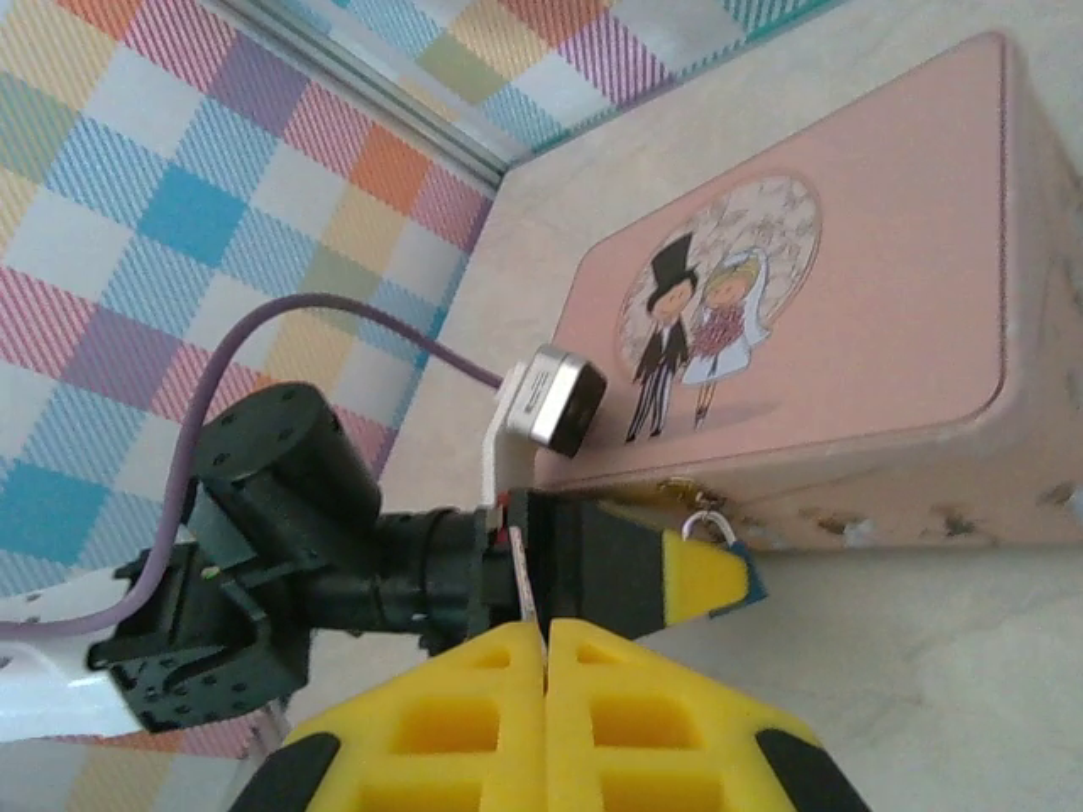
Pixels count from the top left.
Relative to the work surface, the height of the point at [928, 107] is 11 centimeters.
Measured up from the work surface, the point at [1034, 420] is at 9 centimeters.
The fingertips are 23 centimeters off the work surface.
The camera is 29 centimeters above the work surface.
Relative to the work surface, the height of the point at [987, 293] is 11 centimeters.
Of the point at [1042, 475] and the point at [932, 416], the point at [1042, 475] is lower.
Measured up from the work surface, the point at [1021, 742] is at 0 centimeters.
